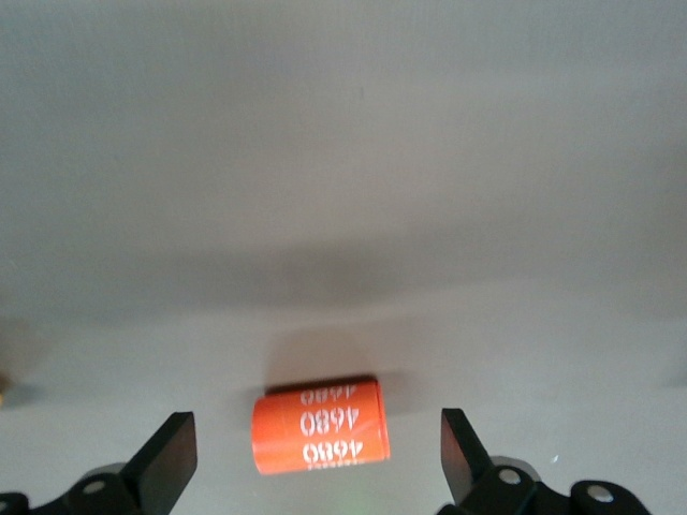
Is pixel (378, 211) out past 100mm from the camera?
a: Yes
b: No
a
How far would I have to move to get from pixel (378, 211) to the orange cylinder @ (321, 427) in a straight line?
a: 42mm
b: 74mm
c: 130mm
c
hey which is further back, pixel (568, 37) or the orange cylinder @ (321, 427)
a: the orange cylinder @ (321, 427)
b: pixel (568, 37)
a
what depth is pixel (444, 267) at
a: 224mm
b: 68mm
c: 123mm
a
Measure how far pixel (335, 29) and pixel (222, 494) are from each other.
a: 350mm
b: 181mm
a
